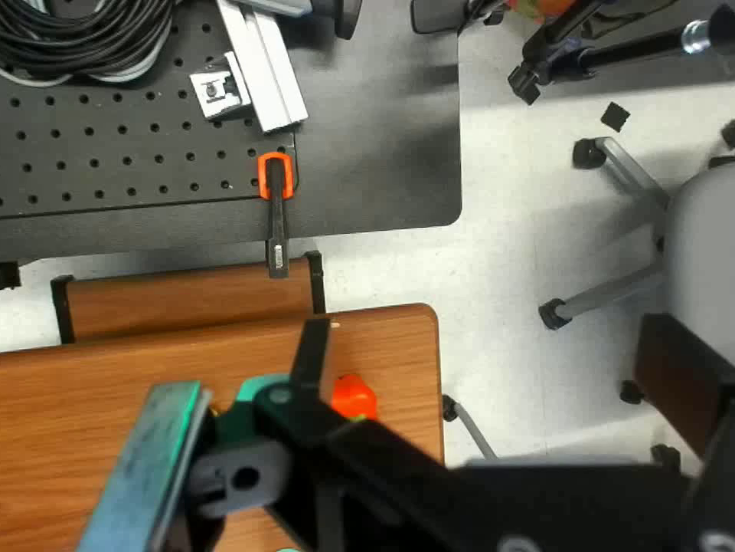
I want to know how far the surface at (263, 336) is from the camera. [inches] Looks like 18.9 inches.
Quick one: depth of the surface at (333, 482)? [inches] 3.6 inches.
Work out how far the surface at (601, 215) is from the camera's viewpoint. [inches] I'd estimate 50.4 inches.
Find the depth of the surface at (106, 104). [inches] The camera is 18.0 inches from the surface at (106, 104).
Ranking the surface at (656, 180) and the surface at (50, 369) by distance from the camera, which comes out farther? It's the surface at (656, 180).
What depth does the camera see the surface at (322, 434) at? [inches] Looks like 3.8 inches.
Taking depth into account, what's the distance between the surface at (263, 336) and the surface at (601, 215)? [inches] It comes to 40.8 inches.
